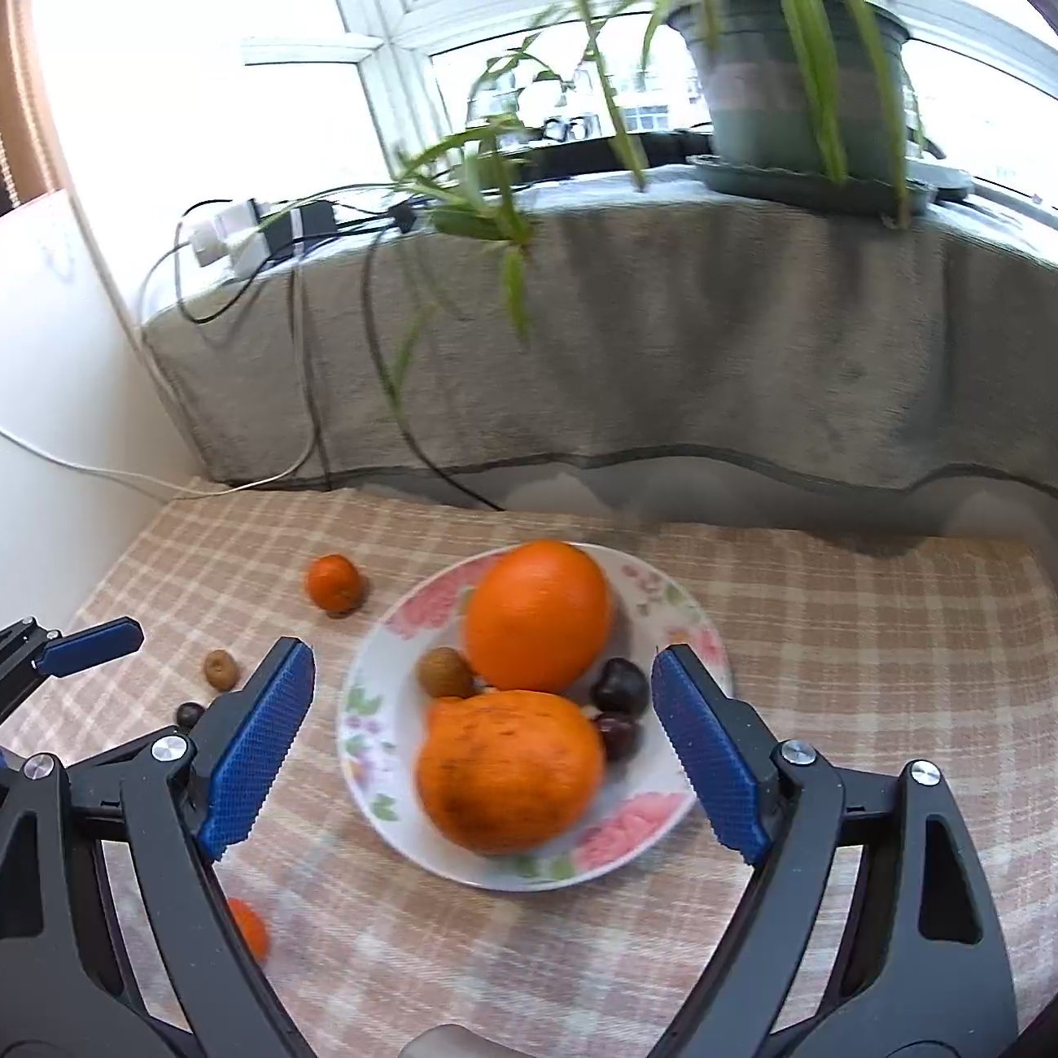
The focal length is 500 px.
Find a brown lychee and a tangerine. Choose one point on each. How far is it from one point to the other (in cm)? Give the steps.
Brown lychee: pixel (220, 670), depth ≈ 28.6 cm
Tangerine: pixel (334, 583), depth ≈ 30.4 cm
Offset across the image ≈ 9.8 cm
Depth offset = 30.4 − 28.6 = 1.8 cm
Total distance = √(offset across the image² + depth offset²) = √(9.8² + 1.8²) = 10.0 cm
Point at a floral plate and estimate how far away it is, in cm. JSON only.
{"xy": [640, 823], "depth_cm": 15.6}
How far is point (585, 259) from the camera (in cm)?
23.5
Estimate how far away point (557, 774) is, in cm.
14.7
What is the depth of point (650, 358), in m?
0.26
